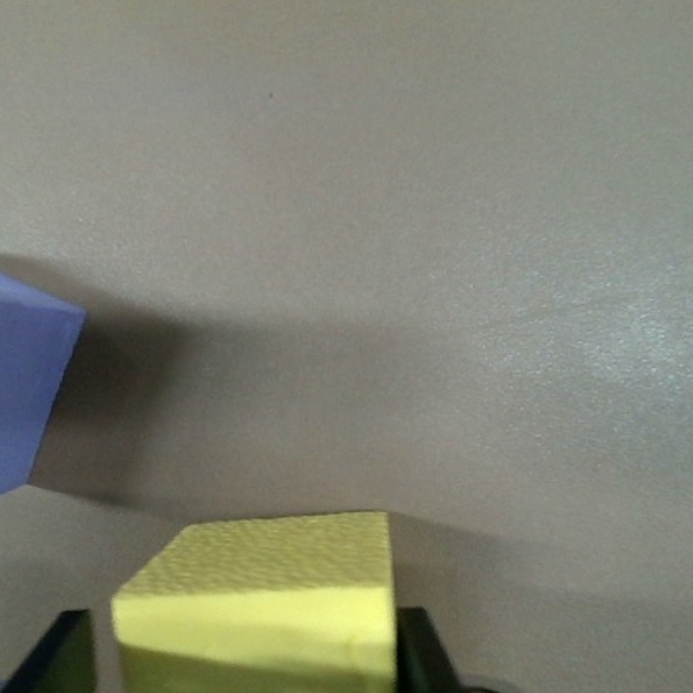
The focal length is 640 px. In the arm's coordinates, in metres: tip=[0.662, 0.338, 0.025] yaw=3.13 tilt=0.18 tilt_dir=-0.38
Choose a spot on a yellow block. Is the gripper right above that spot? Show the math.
Yellow block: pixel (266, 649)
Going straight down, the gripper lands at: (244, 628)
Gap right in the picture ≈ 0.012 m
Gap up in the picture ≈ 0.010 m, ignoring height (the point only appears below the landing spot because of the viewpoint)
Picture right, in the arm's axes = (cos(yaw), sin(yaw)) = (cos(3.13), sin(3.13)) = (-1.000, 0.012)
Picture up, in the arm's axes = (-sin(yaw), cos(yaw)) = (-0.012, -1.000)
Move = gap right * picture right + gap up * picture up = 0.012 * (-1.000, 0.012) + 0.010 * (-0.012, -1.000) = (-0.012, -0.010) m
New position = tip + move = (0.662, 0.338) + (-0.012, -0.010) = (0.650, 0.328) m
Distance to move = sqrt((-0.012)^2 + (-0.010)^2) = 0.016 m
Lined up (within 0.02 m)? 0.016 < 0.02, so yes
